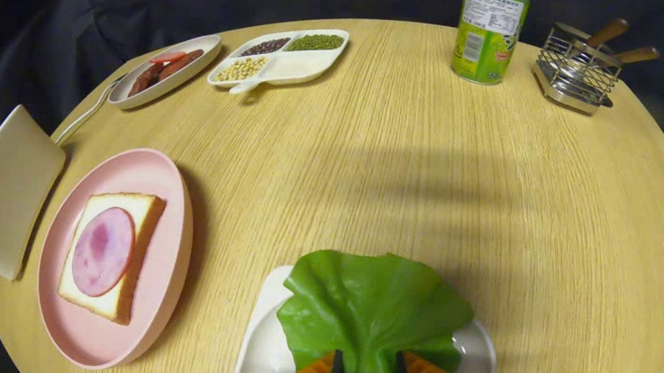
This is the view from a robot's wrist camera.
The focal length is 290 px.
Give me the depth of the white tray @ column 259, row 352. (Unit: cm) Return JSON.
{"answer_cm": 14.2}
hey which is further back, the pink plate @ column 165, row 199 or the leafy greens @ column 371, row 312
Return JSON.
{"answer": "pink plate"}
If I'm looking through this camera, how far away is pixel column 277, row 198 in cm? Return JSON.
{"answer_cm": 21.5}
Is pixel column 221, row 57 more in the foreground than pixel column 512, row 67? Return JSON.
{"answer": false}
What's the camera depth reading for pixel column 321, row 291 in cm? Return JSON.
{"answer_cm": 14.1}
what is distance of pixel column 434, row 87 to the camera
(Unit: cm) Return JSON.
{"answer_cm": 27.3}
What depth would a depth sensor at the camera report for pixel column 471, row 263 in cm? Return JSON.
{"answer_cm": 16.1}
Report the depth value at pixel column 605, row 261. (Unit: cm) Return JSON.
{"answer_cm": 13.7}
